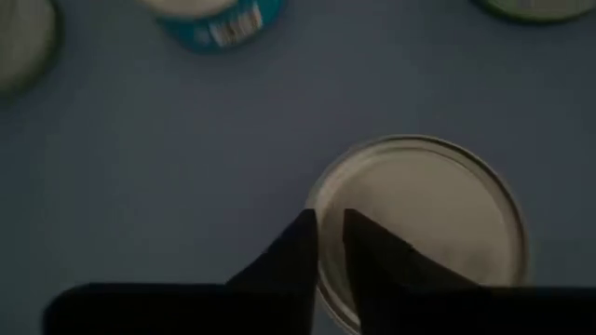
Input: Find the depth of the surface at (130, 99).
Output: 181 millimeters
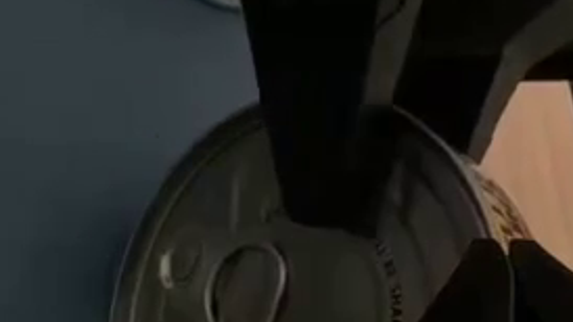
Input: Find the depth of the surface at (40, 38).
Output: 279 millimeters
